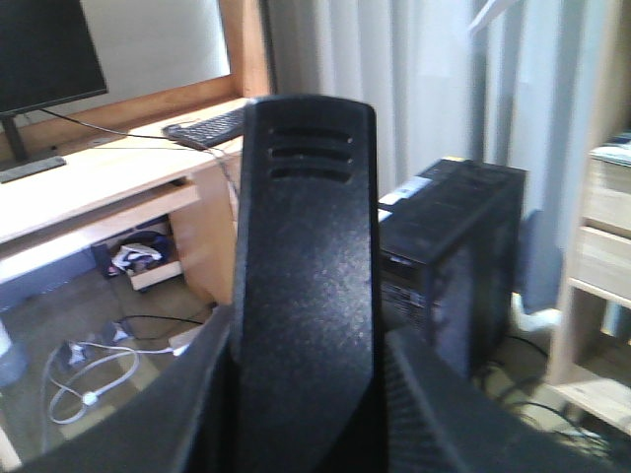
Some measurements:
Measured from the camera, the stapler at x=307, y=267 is 108 mm away.
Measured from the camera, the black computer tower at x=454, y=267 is 1076 mm away.
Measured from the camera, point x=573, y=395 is 1215 mm away.
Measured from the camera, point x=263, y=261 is 108 mm away.
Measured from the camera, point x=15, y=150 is 1335 mm away.
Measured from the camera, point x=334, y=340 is 104 mm away.
